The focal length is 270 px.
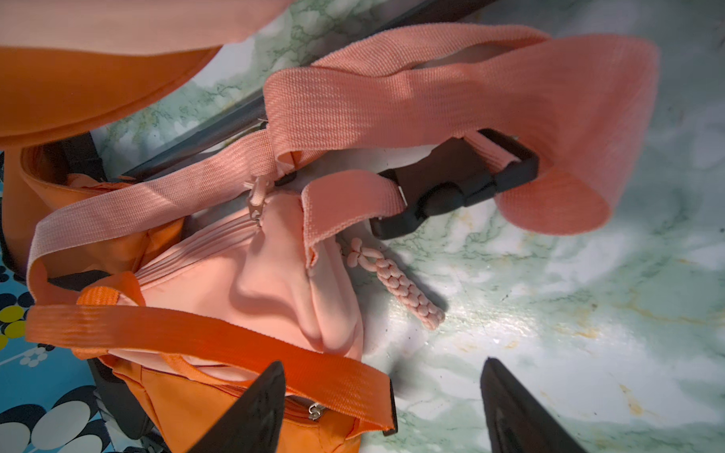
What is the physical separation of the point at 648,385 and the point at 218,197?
0.304 meters

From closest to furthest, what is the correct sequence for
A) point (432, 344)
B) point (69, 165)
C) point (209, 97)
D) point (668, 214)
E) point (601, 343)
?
point (668, 214) → point (601, 343) → point (432, 344) → point (209, 97) → point (69, 165)

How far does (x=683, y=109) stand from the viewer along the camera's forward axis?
0.100 meters

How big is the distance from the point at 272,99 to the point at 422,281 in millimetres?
129

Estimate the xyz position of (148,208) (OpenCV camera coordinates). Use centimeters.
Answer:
(-18.6, -1.5, 24.4)

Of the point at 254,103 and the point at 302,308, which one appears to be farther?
the point at 254,103

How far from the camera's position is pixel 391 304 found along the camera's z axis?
7.30 inches

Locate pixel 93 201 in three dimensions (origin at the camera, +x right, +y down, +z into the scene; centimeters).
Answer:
(-22.7, -2.0, 23.9)

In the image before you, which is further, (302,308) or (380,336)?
(380,336)

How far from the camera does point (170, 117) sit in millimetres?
251

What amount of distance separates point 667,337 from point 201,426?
1.363 ft

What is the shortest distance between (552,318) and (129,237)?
1.117 feet

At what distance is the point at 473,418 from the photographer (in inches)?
6.94

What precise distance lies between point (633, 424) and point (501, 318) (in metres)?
0.079

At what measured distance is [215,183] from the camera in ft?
0.755

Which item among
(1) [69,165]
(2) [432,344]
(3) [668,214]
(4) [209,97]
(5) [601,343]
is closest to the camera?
(3) [668,214]

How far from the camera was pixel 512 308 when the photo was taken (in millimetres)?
149

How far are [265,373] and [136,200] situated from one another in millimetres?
232

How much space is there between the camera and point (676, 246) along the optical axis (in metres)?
0.110

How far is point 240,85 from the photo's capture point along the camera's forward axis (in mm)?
205

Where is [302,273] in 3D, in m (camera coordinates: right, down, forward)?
(-0.034, 0.025, 0.157)

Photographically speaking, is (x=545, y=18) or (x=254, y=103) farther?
(x=254, y=103)

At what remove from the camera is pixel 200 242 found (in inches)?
8.56
